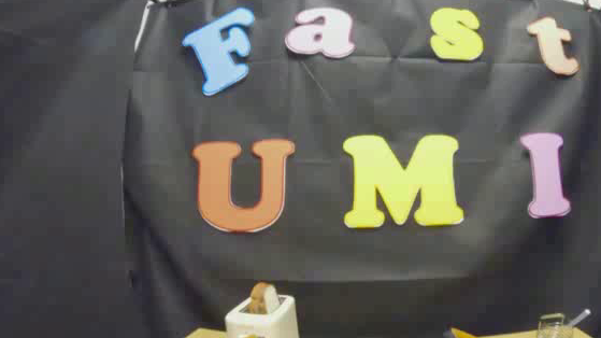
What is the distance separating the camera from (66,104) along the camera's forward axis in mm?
902

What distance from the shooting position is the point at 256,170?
106.2 cm

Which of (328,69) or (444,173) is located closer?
(444,173)

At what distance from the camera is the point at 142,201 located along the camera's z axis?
1.070m

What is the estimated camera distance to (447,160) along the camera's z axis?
98.1cm

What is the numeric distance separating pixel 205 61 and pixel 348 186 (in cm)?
71.1

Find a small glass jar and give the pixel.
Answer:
(554, 335)

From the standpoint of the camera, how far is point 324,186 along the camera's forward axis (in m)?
1.019

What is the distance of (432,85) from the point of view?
3.405ft

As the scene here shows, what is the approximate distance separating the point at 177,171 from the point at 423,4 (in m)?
1.073

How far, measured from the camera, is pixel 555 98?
3.143 ft

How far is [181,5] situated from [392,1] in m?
0.830

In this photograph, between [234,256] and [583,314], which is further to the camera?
[234,256]

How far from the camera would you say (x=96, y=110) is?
100.7 cm

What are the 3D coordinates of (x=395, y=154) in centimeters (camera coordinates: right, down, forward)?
(27.6, -5.2, 101.0)

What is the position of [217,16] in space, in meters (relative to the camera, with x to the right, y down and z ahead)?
(-0.334, -0.673, 1.217)

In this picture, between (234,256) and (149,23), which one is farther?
(149,23)

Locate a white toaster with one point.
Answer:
(263,331)

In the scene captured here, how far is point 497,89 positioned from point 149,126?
45.46 inches
